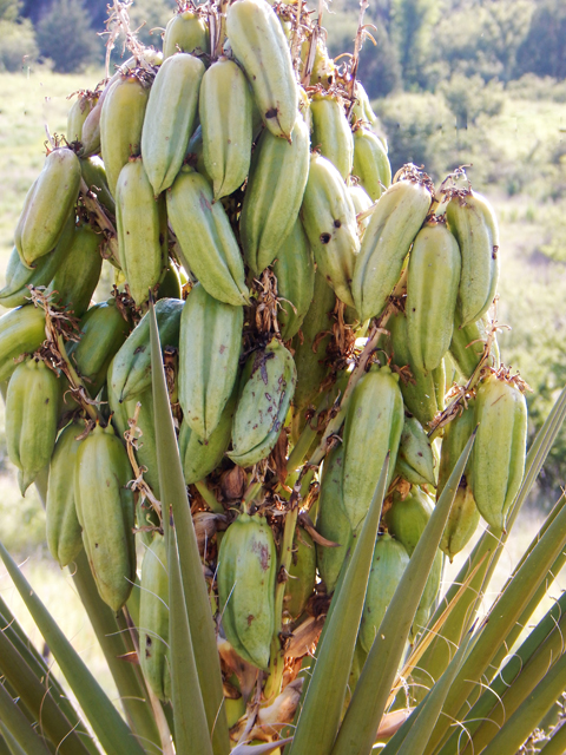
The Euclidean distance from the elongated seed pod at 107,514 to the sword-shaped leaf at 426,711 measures 26.3 cm.
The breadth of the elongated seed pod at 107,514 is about 4.0 cm.
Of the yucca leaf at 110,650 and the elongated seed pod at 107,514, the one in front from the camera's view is the elongated seed pod.
